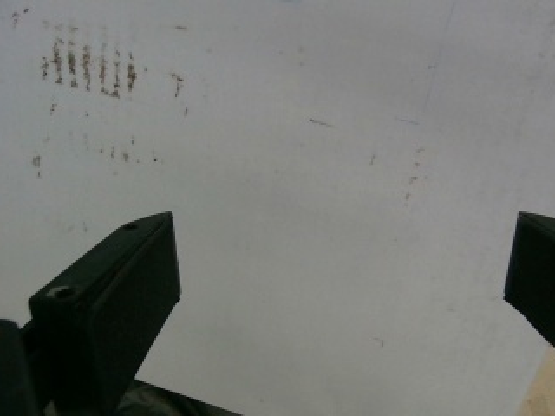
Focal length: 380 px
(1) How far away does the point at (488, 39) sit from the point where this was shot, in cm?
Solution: 20.2cm
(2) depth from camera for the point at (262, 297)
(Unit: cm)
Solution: 27.5cm
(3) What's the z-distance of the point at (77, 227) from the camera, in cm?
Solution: 30.0cm
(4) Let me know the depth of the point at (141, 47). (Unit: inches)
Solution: 10.0in
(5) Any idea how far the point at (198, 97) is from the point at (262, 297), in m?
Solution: 0.145m
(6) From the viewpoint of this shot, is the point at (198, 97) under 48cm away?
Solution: Yes
